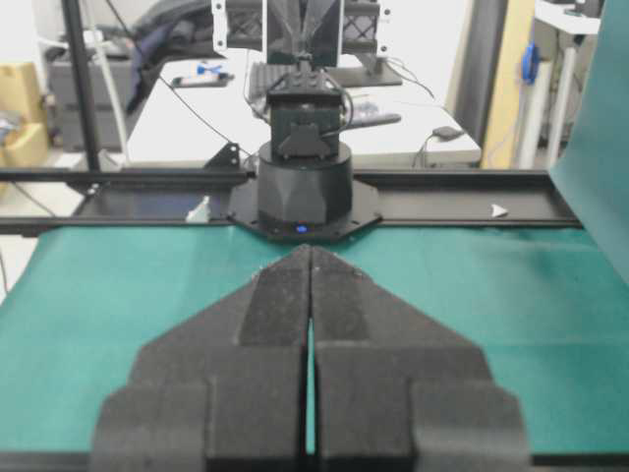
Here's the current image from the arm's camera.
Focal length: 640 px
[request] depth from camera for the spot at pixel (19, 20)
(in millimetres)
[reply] About 3289mm
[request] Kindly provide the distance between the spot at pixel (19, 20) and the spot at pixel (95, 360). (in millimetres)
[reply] About 3255mm
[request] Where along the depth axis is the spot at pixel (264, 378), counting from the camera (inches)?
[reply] About 3.4in
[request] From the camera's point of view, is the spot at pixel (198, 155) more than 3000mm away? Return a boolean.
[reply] False
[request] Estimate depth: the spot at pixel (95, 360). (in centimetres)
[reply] About 59.0cm
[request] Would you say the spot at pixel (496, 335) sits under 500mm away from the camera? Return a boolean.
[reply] False
